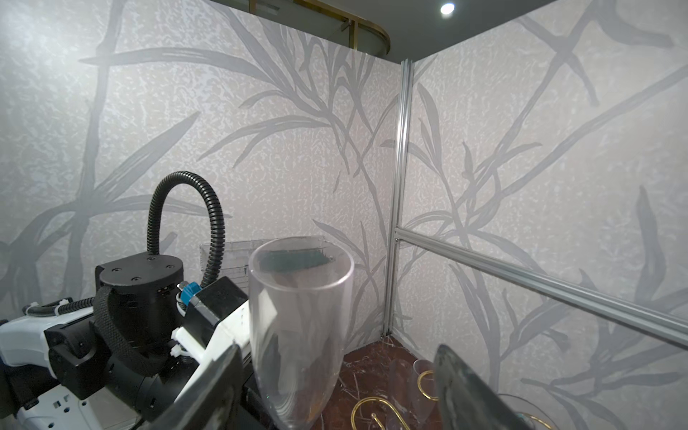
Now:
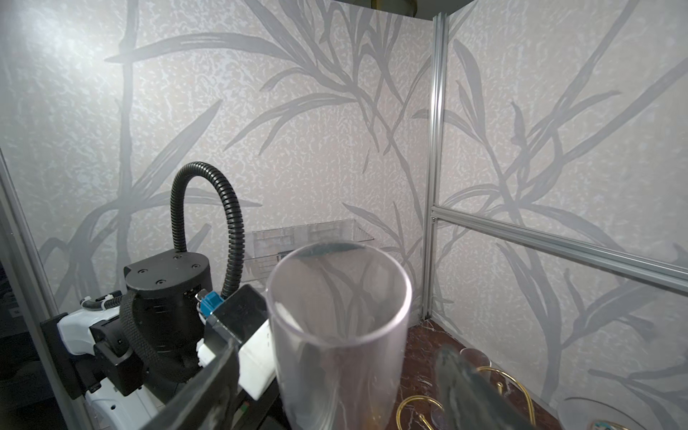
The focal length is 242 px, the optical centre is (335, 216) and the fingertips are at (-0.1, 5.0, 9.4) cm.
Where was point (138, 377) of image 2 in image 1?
[99, 378]
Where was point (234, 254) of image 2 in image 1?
[215, 251]
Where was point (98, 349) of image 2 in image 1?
[55, 352]
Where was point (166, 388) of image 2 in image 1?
[130, 385]
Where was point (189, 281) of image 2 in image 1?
[164, 279]
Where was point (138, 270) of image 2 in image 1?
[112, 269]
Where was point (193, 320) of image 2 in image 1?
[164, 316]
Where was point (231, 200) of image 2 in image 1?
[214, 205]
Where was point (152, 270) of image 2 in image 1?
[127, 269]
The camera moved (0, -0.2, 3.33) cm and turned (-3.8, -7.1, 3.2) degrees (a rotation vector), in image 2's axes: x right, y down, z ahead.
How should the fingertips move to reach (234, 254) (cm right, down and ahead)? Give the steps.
Same point in image 1: (215, 251)
Lens distortion: small
Without the rotation = (215, 251) rotated by (3.8, 7.1, -3.2) degrees = (253, 239)
Disparity in x = 253 − 234 = 19 px
Pixels from centre = 253 − 335 = -82 px
Depth = (focal length × move right − pixels from centre × move ahead) / disparity = (242 × 0 − (-82) × 3.33) / 19 = (0 − (-273.06)) / 19 = 273.06 / 19 = 14.4 cm
Right of the camera ≈ -6.0 cm
Down from the camera ≈ 2.1 cm
From the fingertips = (right, down, depth) − fingertips = (-6.0, 2.1, 14.4) − (-0.1, 5.0, 9.4) = (-5.9, -2.9, 5.0) cm
Between the fingers? no
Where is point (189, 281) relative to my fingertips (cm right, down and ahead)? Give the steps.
Same point in image 1: (164, 279)
Lens distortion: small
Without the rotation = (164, 279) rotated by (3.8, 7.1, -3.2) degrees = (211, 266)
Disparity in x = 211 − 189 = 22 px
Pixels from centre = 211 − 335 = -124 px
Depth = (focal length × move right − pixels from centre × move ahead) / disparity = (242 × 0 − (-124) × 3.33) / 22 = (0 − (-412.92)) / 22 = 412.92 / 22 = 18.8 cm
Right of the camera ≈ -11.3 cm
Down from the camera ≈ 4.7 cm
From the fingertips = (right, down, depth) − fingertips = (-11.3, 4.7, 18.8) − (-0.1, 5.0, 9.4) = (-11.2, -0.3, 9.4) cm
Between the fingers? no
